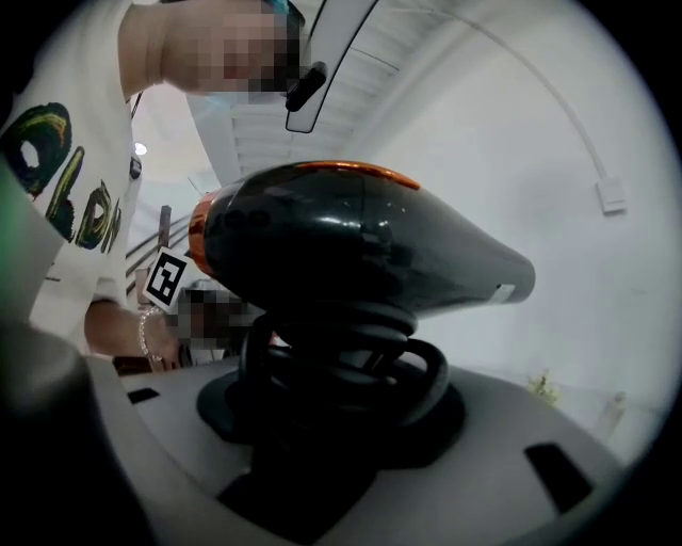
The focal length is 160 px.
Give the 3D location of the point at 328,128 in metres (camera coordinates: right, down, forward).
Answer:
(-0.100, -1.149, 1.044)

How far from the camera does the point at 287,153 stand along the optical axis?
125.5 cm

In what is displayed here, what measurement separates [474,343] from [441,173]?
2.301ft

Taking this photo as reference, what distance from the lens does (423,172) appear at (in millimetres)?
628

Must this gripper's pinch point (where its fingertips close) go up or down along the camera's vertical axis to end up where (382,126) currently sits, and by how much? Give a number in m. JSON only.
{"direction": "up", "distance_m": 0.965}

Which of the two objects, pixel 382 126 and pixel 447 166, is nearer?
pixel 447 166

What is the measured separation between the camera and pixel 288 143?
1.142 meters

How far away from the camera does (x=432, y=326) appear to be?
69.4cm

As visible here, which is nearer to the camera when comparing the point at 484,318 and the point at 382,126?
the point at 484,318

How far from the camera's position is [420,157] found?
623 mm

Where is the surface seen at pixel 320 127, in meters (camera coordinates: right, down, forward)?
(-0.166, -1.142, 1.022)

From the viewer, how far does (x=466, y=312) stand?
53.1 cm

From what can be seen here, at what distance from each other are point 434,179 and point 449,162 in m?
0.098

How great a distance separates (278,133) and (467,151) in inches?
51.66

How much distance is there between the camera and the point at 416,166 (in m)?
0.658

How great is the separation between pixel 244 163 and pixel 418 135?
4.961ft

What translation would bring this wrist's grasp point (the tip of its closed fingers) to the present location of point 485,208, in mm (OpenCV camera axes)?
(499, -269, 315)

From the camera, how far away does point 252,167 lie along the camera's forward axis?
1337 millimetres

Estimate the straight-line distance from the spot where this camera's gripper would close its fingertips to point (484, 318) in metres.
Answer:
0.645

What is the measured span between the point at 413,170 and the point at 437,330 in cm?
77.7

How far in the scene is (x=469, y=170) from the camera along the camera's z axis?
43.9 centimetres

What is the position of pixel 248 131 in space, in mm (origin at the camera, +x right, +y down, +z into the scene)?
(-715, -1084, 912)

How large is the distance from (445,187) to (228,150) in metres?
1.596
